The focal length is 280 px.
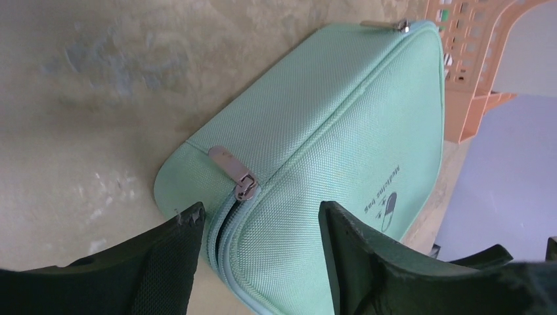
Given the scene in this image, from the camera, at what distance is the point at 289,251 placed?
0.577ft

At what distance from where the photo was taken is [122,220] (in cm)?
19.8

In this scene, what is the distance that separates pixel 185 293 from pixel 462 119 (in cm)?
40.3

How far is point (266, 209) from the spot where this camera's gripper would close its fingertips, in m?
0.009

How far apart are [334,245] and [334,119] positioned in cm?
8.2

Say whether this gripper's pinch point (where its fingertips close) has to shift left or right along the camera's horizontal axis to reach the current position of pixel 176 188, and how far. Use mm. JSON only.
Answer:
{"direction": "left", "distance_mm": 60}

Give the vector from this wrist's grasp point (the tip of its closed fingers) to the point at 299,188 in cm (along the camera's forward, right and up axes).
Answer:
(1.9, 1.7, 0.8)

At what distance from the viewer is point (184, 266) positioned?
0.358ft

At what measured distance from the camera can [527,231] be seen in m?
0.740

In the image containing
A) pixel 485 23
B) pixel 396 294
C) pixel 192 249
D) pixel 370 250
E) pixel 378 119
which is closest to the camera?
pixel 396 294

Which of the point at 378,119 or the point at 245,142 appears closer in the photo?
the point at 245,142

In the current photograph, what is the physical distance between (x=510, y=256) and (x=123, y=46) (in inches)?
17.11

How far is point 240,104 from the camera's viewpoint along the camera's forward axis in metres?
0.208

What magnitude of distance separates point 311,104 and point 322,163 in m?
0.040

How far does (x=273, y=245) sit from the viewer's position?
16.7cm

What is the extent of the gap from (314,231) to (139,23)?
6.65 inches

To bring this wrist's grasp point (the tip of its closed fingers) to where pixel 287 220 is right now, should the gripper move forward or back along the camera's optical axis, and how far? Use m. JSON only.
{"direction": "forward", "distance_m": 0.020}

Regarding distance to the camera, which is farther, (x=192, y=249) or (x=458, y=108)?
(x=458, y=108)

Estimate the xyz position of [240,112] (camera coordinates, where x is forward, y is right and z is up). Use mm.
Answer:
(198, -30, 33)

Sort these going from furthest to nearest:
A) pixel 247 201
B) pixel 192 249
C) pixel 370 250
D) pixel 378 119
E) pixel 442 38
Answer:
pixel 442 38 > pixel 378 119 > pixel 247 201 > pixel 192 249 > pixel 370 250

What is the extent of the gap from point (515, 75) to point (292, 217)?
47.3 cm

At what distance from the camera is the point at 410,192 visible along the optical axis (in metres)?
0.284

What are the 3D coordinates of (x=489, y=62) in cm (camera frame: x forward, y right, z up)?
(41.0, 30.3, 14.3)

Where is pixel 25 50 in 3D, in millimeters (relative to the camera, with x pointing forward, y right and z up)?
(139, -128, 55)

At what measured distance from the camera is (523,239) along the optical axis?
748mm

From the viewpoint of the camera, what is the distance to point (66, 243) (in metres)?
0.179

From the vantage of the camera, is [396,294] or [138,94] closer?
[396,294]
